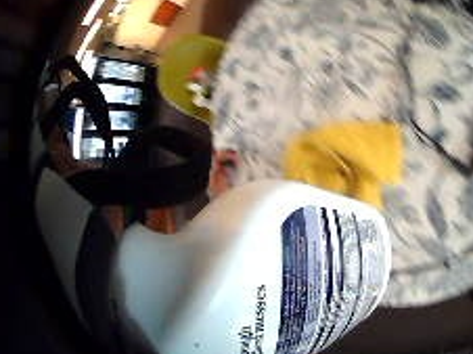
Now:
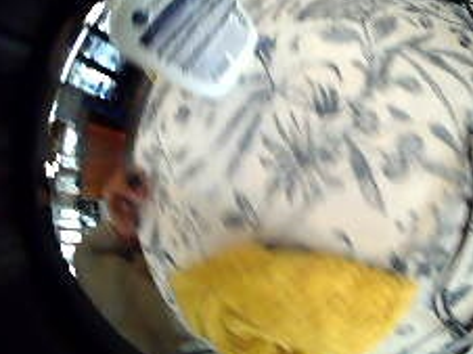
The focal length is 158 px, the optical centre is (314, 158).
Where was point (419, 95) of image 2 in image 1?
[367, 47]
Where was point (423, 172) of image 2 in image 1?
[375, 79]
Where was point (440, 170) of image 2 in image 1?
[383, 75]
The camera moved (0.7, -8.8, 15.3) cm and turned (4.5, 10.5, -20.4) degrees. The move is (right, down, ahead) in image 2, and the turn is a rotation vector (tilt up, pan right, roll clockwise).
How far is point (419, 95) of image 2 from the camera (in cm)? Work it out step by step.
Same point in image 1: (367, 47)
Lens distortion: too large to triangulate
Estimated depth ~ 11.8 cm
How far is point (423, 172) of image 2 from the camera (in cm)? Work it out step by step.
Same point in image 1: (375, 79)
Lens distortion: too large to triangulate
Estimated depth ~ 10.8 cm
